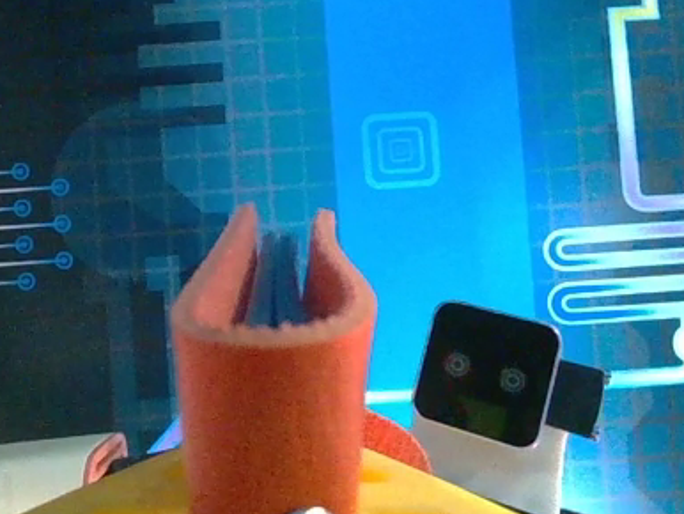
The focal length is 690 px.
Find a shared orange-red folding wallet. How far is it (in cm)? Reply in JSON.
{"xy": [272, 399], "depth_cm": 4.4}
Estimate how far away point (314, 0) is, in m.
0.707
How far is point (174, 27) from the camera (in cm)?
70.6
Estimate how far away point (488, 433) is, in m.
0.225
